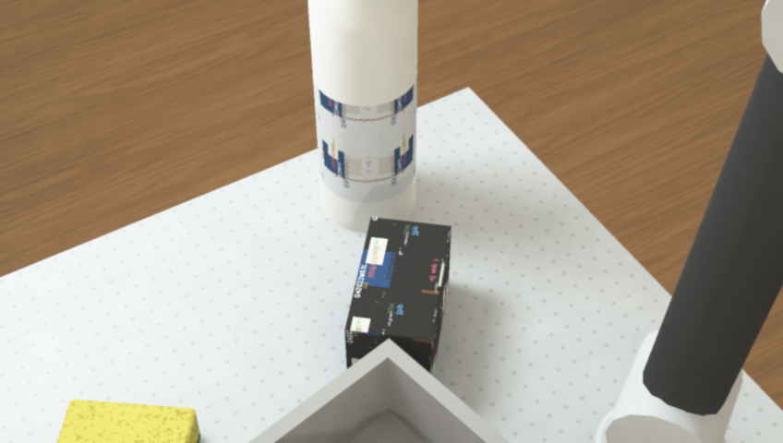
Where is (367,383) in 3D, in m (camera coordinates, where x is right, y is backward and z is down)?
(-0.018, -0.954, 0.123)

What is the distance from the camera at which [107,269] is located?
1115mm

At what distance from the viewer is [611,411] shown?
0.970 metres

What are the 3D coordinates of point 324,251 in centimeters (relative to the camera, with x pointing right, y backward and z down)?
(-6.0, -112.7, 2.7)

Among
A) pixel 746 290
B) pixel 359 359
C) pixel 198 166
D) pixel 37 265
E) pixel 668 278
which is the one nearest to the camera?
pixel 746 290

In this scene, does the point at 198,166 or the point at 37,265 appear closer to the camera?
the point at 37,265

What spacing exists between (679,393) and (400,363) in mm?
215

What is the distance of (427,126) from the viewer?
1239 millimetres

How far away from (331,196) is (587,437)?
12.41 inches

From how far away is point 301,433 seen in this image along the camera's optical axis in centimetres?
92.3

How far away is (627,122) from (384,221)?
4.015ft

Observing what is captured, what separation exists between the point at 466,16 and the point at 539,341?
1.425 m

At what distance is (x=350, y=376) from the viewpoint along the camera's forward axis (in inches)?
37.05

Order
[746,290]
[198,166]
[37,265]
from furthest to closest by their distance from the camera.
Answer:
[198,166]
[37,265]
[746,290]

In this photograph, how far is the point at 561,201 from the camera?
1.168 m

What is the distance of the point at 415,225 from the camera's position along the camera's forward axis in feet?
3.437

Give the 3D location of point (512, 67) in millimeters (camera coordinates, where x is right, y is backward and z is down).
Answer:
(222, -2290, -281)

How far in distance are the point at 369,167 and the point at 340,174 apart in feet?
0.101

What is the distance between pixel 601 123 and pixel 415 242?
1.218 m

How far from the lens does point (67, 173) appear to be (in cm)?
210.9

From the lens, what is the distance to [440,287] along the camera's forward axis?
1003mm

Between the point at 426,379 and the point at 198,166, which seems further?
the point at 198,166
